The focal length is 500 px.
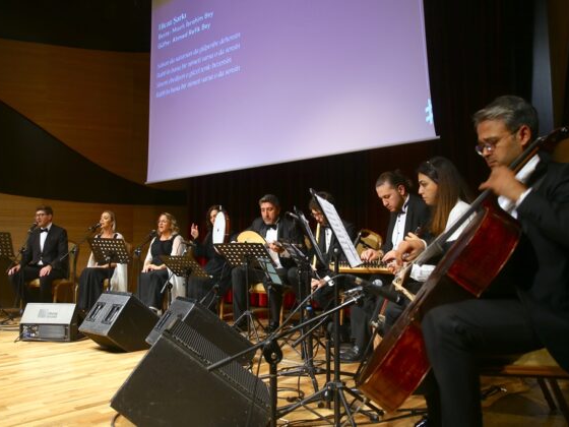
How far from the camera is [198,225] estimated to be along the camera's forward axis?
7582mm

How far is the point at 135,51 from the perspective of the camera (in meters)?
8.21

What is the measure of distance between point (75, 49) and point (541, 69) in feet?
22.2

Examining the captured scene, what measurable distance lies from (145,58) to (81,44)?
992mm

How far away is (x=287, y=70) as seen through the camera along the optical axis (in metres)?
4.92

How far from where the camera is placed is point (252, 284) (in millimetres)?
5432

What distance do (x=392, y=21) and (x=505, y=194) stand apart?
306cm

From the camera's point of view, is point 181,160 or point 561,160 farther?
point 181,160

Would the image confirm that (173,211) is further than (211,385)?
Yes

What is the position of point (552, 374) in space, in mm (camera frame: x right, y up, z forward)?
(912, -549, 1704)

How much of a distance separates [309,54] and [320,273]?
82.7 inches

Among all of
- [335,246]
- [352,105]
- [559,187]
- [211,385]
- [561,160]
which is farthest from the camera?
[352,105]

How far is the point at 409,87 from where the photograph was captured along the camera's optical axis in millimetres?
4100

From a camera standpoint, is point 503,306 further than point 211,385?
No

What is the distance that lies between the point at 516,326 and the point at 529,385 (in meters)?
1.84

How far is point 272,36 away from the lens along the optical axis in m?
4.99

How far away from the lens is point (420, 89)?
4050mm

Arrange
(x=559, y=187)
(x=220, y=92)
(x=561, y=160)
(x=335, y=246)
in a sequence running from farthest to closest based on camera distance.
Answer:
(x=220, y=92) → (x=561, y=160) → (x=335, y=246) → (x=559, y=187)

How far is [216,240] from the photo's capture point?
232 inches

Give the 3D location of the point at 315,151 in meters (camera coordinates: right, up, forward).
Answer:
(0.29, 0.58, 4.69)

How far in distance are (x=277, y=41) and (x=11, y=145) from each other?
4712mm

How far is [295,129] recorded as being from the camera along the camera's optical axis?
4872 millimetres

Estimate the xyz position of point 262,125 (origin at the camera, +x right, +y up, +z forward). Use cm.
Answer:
(-23, 90, 512)
